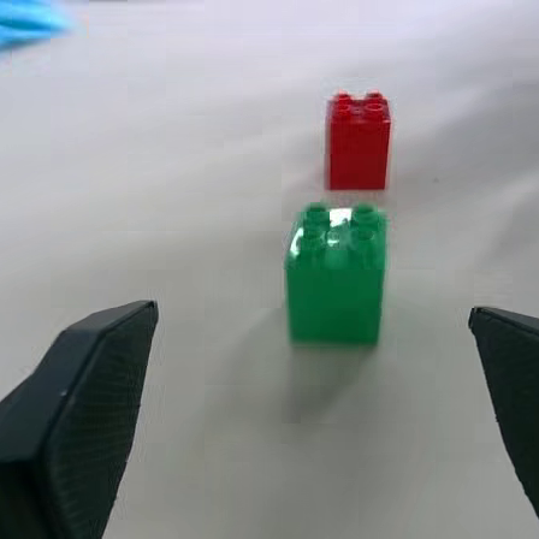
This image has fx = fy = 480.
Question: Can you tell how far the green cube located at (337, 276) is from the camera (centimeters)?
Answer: roughly 16 cm

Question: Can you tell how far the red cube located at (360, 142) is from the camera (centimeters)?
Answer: roughly 25 cm

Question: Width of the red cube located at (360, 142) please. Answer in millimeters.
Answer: roughly 32 mm

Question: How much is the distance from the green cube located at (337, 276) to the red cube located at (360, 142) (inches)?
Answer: roughly 5 in

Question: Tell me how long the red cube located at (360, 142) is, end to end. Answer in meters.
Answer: roughly 0.05 m

